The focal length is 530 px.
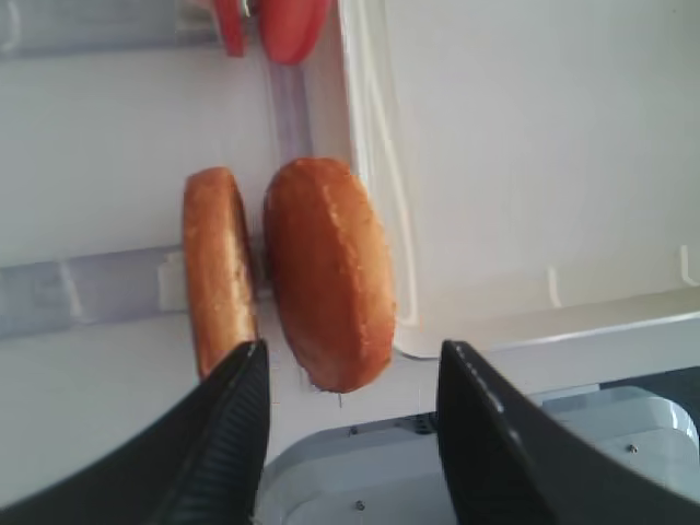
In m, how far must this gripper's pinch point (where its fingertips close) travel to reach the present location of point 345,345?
0.067

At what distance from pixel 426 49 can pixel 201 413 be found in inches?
9.28

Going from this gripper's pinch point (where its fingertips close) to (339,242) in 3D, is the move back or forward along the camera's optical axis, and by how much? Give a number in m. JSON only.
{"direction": "forward", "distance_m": 0.056}

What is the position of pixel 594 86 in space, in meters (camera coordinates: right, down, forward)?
(0.130, -0.081, 0.289)

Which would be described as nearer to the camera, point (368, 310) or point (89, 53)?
point (368, 310)

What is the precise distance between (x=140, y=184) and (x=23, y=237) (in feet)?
0.188

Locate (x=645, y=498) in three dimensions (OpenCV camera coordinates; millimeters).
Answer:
(34, 30, 63)

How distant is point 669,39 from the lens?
294 millimetres

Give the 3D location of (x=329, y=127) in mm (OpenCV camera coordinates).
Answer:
(-11, -55, 265)

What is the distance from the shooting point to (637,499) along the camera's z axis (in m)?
0.063

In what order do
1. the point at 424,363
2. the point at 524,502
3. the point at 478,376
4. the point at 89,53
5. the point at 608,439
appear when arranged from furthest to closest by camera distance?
1. the point at 608,439
2. the point at 424,363
3. the point at 89,53
4. the point at 478,376
5. the point at 524,502

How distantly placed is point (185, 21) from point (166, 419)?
22.2 centimetres

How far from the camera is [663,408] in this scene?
1.798 ft

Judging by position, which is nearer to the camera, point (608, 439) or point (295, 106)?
point (295, 106)

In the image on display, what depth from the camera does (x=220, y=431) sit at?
0.081m

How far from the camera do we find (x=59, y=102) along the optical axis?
25.0cm

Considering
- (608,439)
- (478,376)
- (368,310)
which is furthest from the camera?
(608,439)

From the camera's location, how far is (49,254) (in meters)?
0.251

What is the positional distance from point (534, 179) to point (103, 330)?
0.230 meters

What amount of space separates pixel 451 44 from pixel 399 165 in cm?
6.8

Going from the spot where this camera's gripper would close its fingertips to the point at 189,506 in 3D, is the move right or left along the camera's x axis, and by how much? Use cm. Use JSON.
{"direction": "left", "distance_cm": 2.0}

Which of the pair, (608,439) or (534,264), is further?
(608,439)

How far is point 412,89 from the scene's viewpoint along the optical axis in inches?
10.82

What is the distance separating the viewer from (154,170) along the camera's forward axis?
0.256 metres

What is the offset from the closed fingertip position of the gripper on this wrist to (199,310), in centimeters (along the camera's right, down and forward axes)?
(-4.8, -0.6, 4.4)

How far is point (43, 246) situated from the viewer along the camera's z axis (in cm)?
25.0

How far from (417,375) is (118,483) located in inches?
9.06
